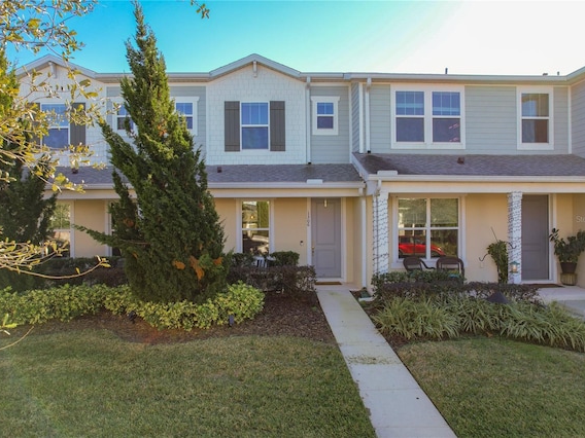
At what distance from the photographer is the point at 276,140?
9.90 m

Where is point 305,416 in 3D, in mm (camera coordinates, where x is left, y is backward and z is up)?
(-122, -3325, -1909)

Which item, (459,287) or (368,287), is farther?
(368,287)

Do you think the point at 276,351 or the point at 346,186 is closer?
the point at 276,351

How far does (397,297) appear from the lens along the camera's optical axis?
643 centimetres

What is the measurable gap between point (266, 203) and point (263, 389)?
6334mm

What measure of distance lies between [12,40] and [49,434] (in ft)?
10.8

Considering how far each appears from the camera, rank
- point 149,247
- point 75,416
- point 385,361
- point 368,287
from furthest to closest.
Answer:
point 368,287, point 149,247, point 385,361, point 75,416

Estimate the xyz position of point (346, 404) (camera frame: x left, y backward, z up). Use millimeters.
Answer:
(-552, -3554, -1907)

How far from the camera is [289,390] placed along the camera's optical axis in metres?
3.80

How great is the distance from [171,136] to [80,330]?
3.62 meters

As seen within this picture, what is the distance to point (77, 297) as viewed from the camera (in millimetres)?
6310

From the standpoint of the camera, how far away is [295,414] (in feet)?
11.0

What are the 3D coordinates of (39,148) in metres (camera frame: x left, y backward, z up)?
(1.98, -2.64, 0.55)

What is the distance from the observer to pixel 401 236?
9.57 m

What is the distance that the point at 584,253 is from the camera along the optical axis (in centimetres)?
905

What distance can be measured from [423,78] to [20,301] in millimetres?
10498

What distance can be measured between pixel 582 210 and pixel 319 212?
6789mm

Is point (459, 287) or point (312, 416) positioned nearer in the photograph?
point (312, 416)

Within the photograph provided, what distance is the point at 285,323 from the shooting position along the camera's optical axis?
610cm

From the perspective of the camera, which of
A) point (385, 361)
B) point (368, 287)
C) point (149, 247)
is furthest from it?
point (368, 287)

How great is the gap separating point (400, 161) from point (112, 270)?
735 centimetres

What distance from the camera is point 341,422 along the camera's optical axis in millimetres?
3268
